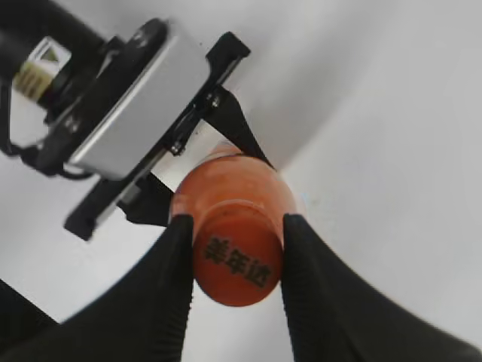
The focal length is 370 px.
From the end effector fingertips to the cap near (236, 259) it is 0.9 centimeters.
